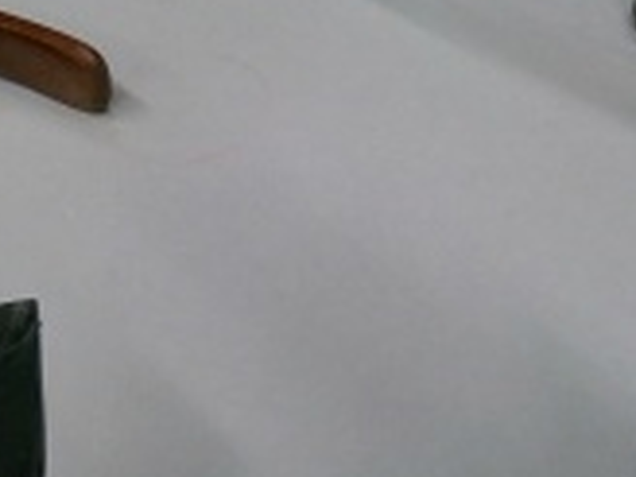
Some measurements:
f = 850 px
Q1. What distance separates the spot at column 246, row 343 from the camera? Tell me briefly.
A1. The distance from the camera to the spot at column 246, row 343 is 5.9 in.

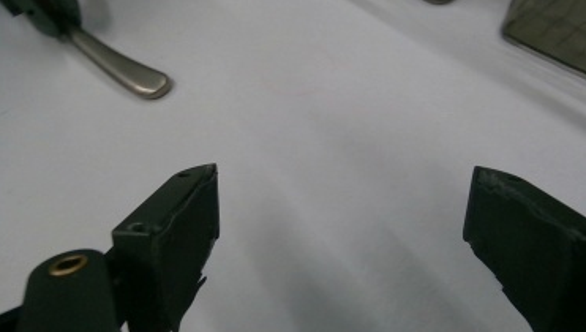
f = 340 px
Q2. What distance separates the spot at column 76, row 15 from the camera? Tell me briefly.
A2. The distance from the camera to the spot at column 76, row 15 is 8.2 in.

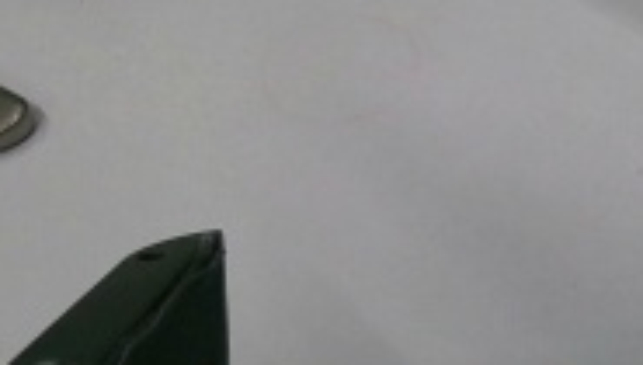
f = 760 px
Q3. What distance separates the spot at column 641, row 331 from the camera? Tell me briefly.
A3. The distance from the camera to the spot at column 641, row 331 is 5.1 in.

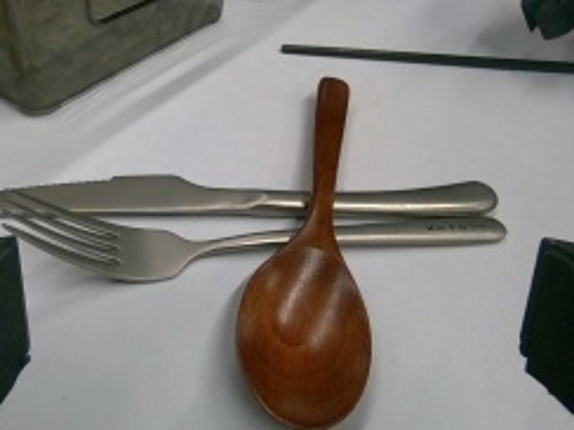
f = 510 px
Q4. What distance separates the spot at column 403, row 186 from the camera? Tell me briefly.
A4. The distance from the camera to the spot at column 403, row 186 is 9.3 in.

